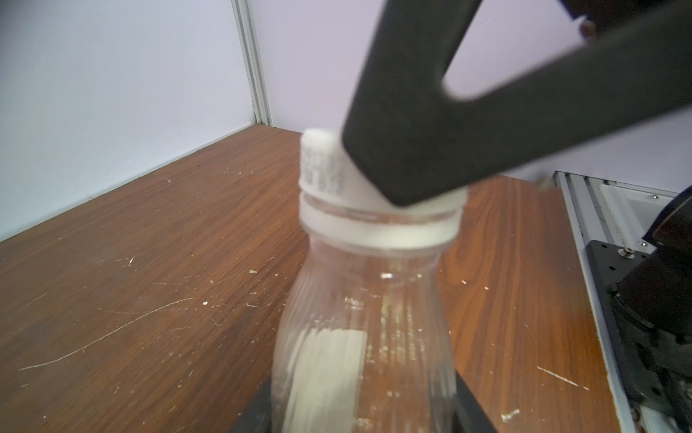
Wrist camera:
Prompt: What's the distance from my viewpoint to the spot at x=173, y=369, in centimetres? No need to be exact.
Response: approx. 21 centimetres

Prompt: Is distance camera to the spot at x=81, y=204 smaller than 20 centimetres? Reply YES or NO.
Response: NO

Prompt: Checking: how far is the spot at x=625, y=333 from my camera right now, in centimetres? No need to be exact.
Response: approx. 23 centimetres

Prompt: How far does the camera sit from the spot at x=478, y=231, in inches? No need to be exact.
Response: approx. 14 inches

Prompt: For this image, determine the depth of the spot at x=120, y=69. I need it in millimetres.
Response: approx. 404 millimetres

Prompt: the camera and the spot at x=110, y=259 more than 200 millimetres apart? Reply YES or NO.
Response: YES

